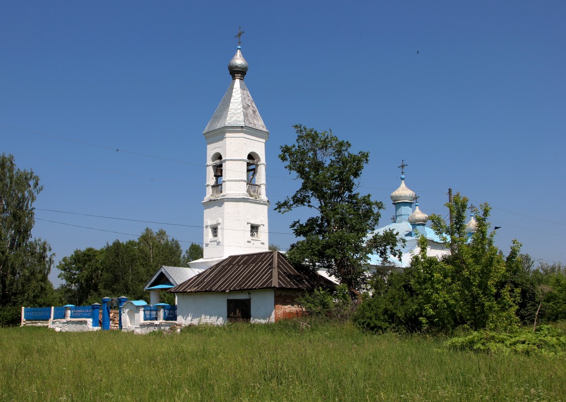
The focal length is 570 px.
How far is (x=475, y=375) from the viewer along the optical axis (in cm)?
784

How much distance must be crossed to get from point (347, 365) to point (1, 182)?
99.0ft

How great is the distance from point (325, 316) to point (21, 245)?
22.5 m

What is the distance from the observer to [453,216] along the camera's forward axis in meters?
14.2

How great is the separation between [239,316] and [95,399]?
570 inches

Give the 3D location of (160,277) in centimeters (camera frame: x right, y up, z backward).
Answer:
(-617, -387, -2856)

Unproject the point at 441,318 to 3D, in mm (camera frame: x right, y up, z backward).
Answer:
(3796, -2820, -13556)

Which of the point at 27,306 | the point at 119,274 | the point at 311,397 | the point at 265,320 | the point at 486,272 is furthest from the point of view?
the point at 119,274

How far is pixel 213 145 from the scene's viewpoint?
91.4ft

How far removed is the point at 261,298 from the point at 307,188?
4474 millimetres

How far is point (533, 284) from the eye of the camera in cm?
2069

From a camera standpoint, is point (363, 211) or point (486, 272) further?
point (363, 211)

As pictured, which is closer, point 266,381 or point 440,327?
point 266,381

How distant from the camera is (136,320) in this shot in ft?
82.6

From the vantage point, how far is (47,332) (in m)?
23.0

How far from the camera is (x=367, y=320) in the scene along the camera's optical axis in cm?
1628

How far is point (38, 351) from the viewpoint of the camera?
43.3 ft

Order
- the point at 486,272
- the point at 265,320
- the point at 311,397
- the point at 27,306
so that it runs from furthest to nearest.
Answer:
the point at 27,306
the point at 265,320
the point at 486,272
the point at 311,397

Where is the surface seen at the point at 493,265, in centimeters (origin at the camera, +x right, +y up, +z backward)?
(467, -144, -1259)

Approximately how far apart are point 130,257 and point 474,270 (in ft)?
136

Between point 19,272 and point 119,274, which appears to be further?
point 119,274

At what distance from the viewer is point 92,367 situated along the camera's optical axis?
9790 millimetres

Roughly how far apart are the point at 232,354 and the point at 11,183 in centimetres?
2753
